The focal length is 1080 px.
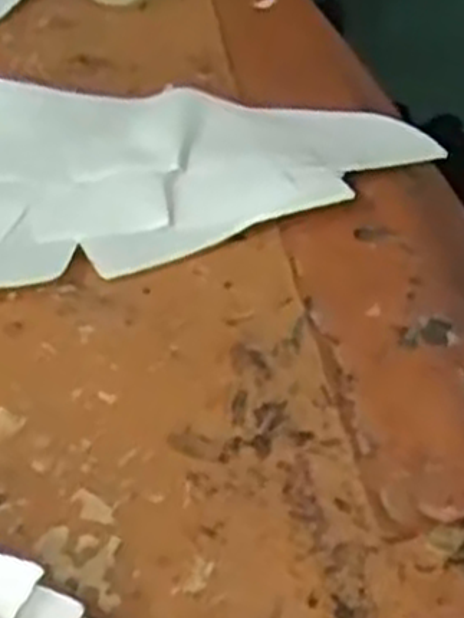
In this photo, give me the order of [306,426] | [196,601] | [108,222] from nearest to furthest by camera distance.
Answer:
[196,601]
[306,426]
[108,222]

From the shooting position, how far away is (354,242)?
1.418ft

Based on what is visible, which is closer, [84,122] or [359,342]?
[359,342]

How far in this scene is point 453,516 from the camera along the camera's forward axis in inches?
13.87

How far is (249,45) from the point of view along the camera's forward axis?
1.716 feet

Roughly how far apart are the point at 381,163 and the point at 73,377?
160 mm

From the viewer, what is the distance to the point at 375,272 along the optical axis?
422 mm

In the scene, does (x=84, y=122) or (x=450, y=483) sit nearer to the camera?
(x=450, y=483)

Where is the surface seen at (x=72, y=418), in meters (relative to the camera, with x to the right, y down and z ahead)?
(-0.055, 0.038, 0.384)

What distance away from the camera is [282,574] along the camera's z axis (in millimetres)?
345

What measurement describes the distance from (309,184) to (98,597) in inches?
7.29

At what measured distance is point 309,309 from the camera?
415mm

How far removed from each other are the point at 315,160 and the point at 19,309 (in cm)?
13.7

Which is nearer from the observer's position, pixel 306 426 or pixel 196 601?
pixel 196 601

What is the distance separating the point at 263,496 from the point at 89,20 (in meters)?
0.277

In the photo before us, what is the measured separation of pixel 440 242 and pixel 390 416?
0.097 metres

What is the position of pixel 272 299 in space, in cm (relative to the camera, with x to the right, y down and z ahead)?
(1.6, -0.4, 41.8)

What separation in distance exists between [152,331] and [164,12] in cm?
20.9

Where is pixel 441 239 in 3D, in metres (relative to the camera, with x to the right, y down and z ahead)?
(0.087, -0.029, 0.445)

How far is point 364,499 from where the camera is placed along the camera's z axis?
0.360 meters

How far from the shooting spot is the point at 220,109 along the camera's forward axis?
477mm

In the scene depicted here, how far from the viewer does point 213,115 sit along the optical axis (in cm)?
47.4

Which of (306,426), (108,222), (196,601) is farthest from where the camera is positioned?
(108,222)
